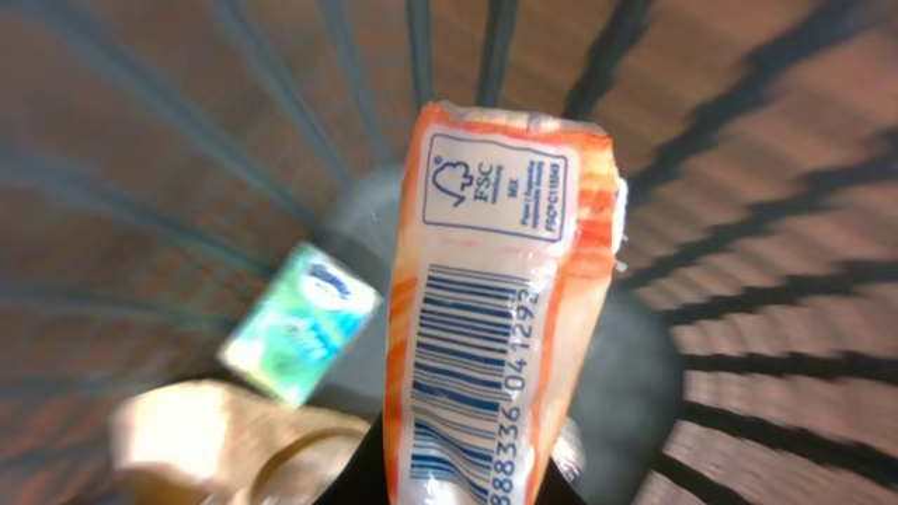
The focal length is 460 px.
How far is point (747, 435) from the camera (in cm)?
19.5
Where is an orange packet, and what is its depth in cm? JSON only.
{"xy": [515, 188], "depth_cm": 5.9}
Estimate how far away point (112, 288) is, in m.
0.166
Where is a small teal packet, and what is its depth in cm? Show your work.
Location: (316, 303)
Opposite edges: (257, 383), (343, 267)
Size in pixels = √((343 - 257)² + (383 - 267)²) = 144 px
Actual size ≈ 7.5 cm
Distance = focal length · actual size / size in pixels = 460 · 7.5 / 144 = 24.0 cm
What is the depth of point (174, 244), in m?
0.180
